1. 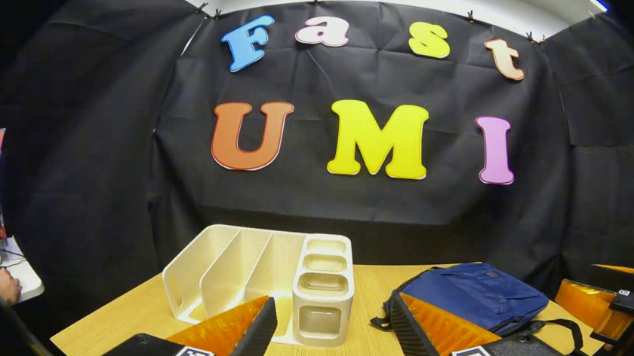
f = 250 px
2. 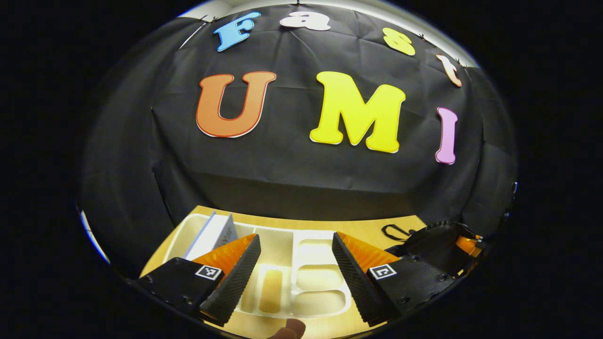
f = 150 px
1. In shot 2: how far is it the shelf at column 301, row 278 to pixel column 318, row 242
~90 millimetres
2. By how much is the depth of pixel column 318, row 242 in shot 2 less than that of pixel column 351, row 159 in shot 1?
550 millimetres
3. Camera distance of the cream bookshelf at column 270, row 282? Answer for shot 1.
~515 millimetres
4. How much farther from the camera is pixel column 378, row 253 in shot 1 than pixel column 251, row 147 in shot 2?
312 millimetres
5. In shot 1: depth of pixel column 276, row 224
~811 millimetres
